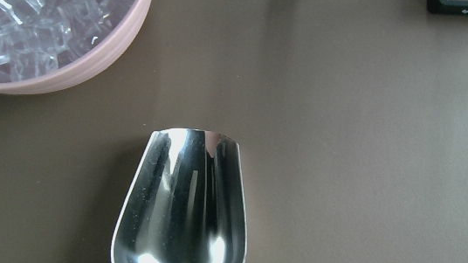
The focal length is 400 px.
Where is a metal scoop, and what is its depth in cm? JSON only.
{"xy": [179, 241], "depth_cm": 31.5}
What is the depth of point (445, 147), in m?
0.34
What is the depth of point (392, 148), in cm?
34.3
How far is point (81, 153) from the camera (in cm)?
33.9
